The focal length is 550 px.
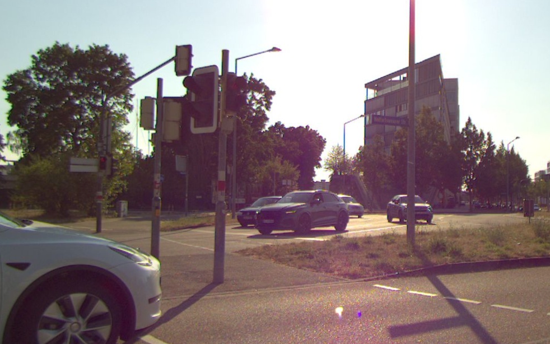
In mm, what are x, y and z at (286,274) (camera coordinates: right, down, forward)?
(202, 1575, 8831)

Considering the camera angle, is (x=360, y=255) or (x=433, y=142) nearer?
(x=360, y=255)

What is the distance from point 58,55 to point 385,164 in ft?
134

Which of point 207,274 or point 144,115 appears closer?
point 207,274

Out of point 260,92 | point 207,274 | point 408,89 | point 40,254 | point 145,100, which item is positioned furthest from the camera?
point 260,92

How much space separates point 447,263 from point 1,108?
72039mm

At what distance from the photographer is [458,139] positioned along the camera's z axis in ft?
238

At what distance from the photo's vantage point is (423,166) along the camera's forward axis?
65643 millimetres

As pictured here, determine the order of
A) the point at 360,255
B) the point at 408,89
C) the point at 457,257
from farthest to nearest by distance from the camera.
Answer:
1. the point at 408,89
2. the point at 360,255
3. the point at 457,257

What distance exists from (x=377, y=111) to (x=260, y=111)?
177ft

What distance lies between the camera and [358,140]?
6577 cm

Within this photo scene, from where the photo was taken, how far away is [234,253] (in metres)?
11.6

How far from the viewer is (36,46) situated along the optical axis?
242ft

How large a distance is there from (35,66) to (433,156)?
1921 inches

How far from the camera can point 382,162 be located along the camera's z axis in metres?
63.0

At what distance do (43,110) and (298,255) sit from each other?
71.2 metres

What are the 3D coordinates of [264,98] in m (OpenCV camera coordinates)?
(-1.04, -8.46, 66.97)

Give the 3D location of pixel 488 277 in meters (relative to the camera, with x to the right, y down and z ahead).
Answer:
(3.43, 1.63, 8.49)

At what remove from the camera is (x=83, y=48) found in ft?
239

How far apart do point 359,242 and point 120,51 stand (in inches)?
2668

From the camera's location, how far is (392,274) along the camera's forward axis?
885 cm

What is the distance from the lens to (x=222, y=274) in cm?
871

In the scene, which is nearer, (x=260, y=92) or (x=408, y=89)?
(x=408, y=89)
